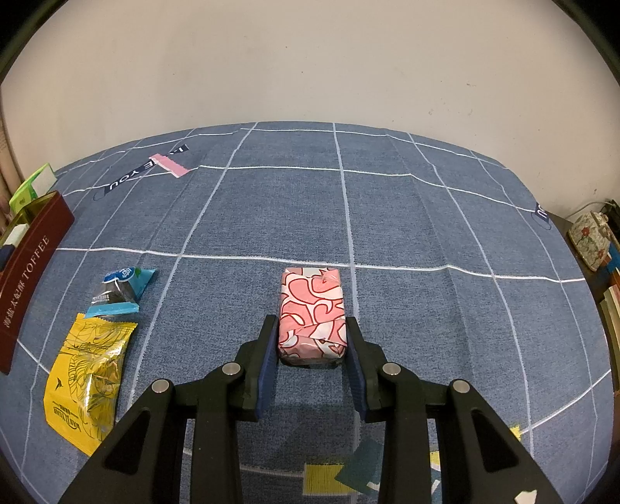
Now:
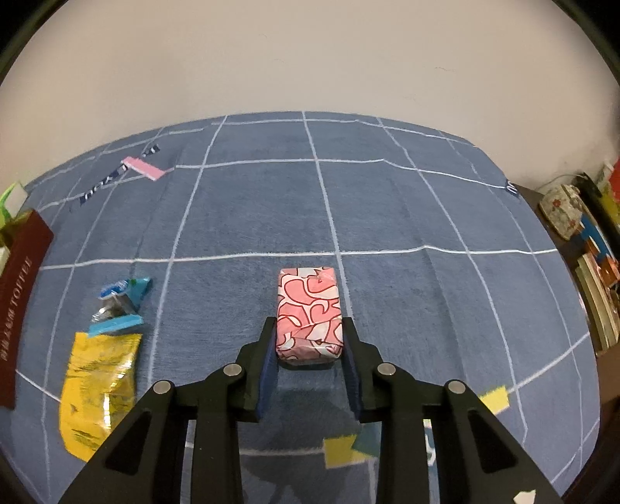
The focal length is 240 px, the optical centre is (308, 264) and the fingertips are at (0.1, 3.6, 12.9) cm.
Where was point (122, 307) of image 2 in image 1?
[122, 294]
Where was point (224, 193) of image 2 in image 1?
[242, 196]
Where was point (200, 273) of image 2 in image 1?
[207, 272]
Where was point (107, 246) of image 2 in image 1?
[121, 235]
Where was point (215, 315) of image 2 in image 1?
[215, 316]
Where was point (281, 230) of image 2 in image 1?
[294, 238]
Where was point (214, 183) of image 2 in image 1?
[234, 186]
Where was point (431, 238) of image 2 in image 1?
[455, 258]
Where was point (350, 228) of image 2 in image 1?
[367, 241]
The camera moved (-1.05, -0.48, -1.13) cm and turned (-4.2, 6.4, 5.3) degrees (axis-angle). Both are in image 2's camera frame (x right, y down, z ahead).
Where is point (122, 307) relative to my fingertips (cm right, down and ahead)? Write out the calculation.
In image 1: (122, 294)
Lens distortion: large, but it has little effect on this depth
Corrected for the turn = (122, 294) rotated by (4.2, -6.4, -5.3) degrees = (80, 298)
Parallax in x = 80 − 122 = -42 px
Pixels from centre = 80 − 308 = -228 px
Depth = (focal length × move right − pixels from centre × move ahead) / parallax = (240 × (-1.05) − (-228) × (-1.13)) / (-42) = (-252 − 257.64) / (-42) = -509.64 / (-42) = 12.1 cm
Right of the camera ≈ -12.3 cm
Down from the camera ≈ 2.8 cm
Offset = (right, down, depth) − fingertips = (-12.3, 2.8, 12.1) − (0.1, 3.6, 12.9) = (-12.4, -0.8, -0.8) cm
Is that point where the fingertips would close? no
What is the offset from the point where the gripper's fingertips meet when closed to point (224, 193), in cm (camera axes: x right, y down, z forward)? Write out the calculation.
In image 1: (242, 196)
Lens distortion: too large to triangulate
Depth by eye ≈ 20.6 cm
Right of the camera ≈ -7.9 cm
Down from the camera ≈ -6.6 cm
Offset = (right, down, depth) − fingertips = (-7.9, -6.6, 20.6) − (0.1, 3.6, 12.9) = (-8.0, -10.2, 7.7) cm
Is that point where the fingertips would close? no
